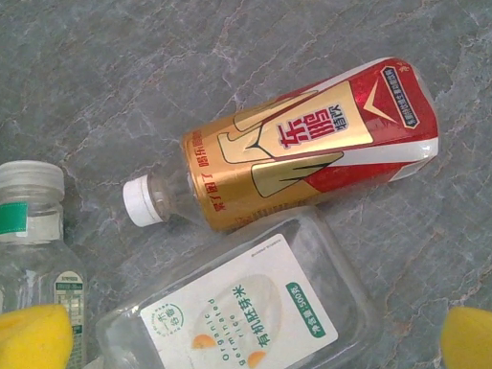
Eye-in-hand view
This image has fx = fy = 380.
From the white-label bottle at (234, 331), in which camera directions and by how much does the red-and-gold bottle at (309, 148) lie? Left/right, up/down, forward/back please. [inches] A rough figure will do. 2 right, then 4 up, then 0 forward
Does the red-and-gold bottle at (309, 148) measure under 3.1 inches across? Write 1 for yes and 0 for no. 1
